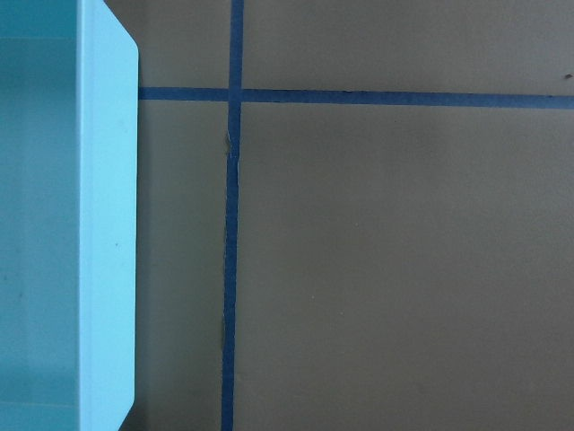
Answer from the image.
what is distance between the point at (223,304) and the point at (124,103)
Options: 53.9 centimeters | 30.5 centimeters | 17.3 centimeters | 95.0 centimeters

17.3 centimeters

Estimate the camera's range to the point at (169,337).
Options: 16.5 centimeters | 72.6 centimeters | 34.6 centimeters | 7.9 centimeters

34.6 centimeters

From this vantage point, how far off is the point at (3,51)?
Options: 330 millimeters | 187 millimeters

330 millimeters

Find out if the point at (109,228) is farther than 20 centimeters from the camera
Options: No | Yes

Yes

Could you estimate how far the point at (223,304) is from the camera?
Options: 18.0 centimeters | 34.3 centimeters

34.3 centimeters

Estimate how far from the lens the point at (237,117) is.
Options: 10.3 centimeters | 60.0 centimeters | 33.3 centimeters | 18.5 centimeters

33.3 centimeters

